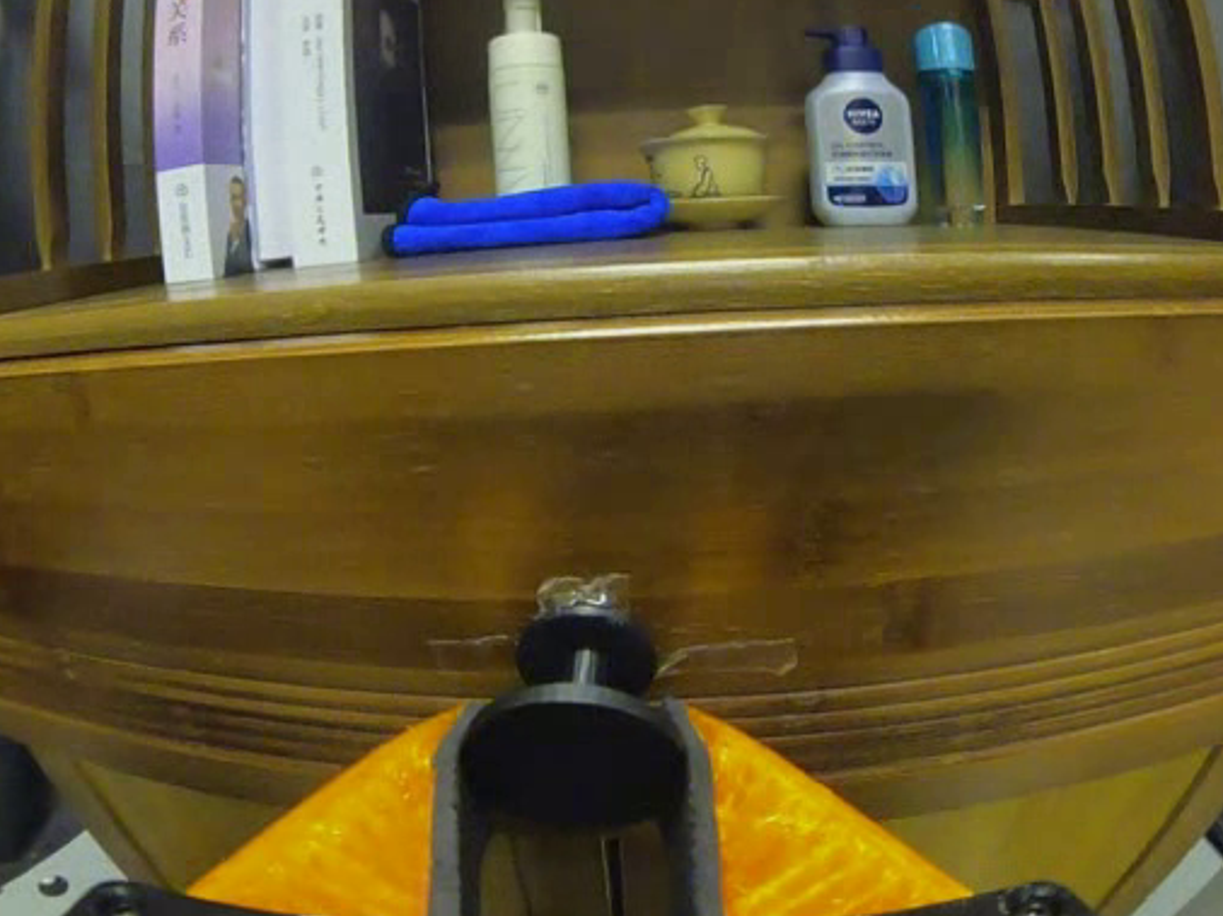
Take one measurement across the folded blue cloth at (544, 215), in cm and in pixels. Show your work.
True size ≈ 13.9 cm
Opposite edges: (389, 229), (668, 205)
Size in the image = √((668 - 389)² + (229 - 205)²) = 280 px
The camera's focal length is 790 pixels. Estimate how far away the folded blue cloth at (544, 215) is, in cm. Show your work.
Depth = focal length × true size / size in the image = 790 × 13.9 / 280 = 39.2 cm
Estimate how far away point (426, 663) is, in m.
0.174
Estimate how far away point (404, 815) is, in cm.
10.1
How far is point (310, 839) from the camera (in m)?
0.091
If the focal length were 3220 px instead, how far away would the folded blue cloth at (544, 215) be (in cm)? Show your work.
Depth = focal length × true size / size in the image = 3220 × 13.9 / 280 = 159.8 cm
